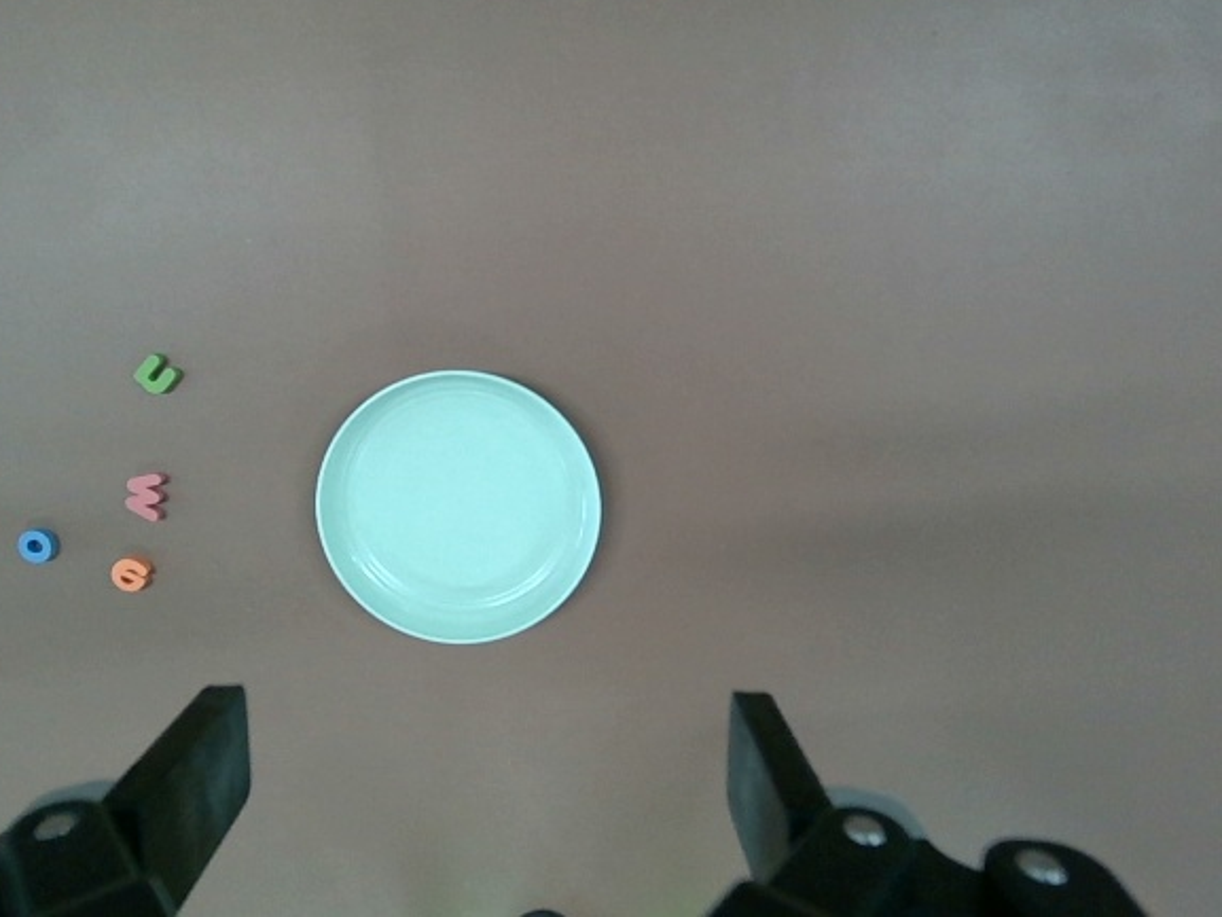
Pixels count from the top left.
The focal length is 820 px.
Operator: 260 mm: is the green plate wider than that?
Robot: No
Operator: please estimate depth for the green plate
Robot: Roughly 593 mm
